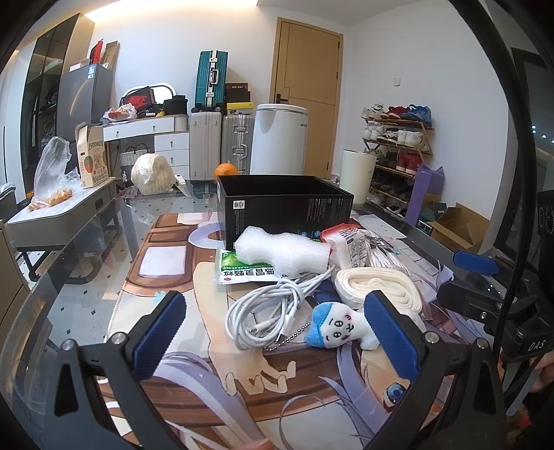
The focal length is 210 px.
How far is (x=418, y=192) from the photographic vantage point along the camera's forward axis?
4.135 feet

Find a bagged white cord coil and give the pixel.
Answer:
[377, 285]

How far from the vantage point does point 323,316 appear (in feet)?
0.469

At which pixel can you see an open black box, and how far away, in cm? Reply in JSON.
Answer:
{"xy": [284, 204], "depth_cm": 25.4}

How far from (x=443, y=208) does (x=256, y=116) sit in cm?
144.6

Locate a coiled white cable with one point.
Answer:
[273, 311]

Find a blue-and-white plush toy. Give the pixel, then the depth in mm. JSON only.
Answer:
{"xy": [337, 326], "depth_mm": 138}

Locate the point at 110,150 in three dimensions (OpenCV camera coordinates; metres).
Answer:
(-1.761, -0.845, 1.640)

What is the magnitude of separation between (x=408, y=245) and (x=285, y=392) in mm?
316

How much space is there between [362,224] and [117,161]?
2.471 meters

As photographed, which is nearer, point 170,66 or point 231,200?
point 231,200

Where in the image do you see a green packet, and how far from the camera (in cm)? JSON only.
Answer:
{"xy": [244, 271], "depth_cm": 20.5}

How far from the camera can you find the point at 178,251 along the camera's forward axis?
249 mm

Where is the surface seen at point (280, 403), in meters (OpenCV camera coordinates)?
(0.003, 0.110, 0.102)

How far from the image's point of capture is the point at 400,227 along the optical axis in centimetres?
39.8

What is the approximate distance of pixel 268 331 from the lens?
6.23 inches

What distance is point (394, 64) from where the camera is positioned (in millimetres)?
1375

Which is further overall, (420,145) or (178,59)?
(178,59)

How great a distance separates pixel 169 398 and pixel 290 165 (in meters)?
0.501

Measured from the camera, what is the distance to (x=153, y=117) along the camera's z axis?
150.5 cm

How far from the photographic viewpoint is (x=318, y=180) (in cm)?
36.0

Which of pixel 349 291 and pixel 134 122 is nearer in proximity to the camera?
pixel 349 291
